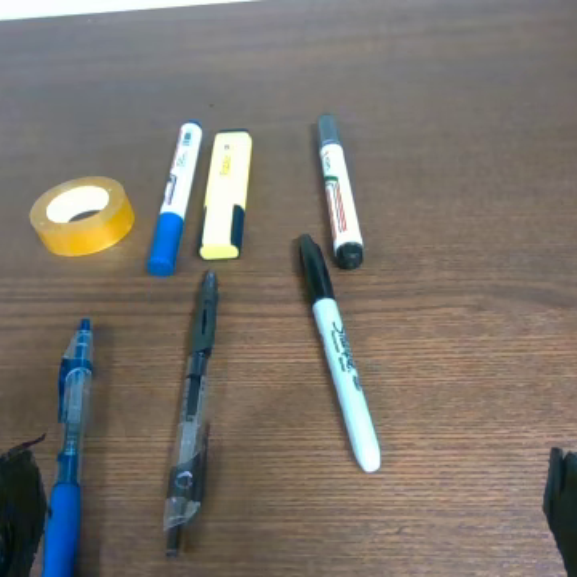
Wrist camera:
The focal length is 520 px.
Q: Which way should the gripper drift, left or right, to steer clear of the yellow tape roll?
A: right
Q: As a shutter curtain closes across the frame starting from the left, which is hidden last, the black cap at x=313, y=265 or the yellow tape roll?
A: the black cap
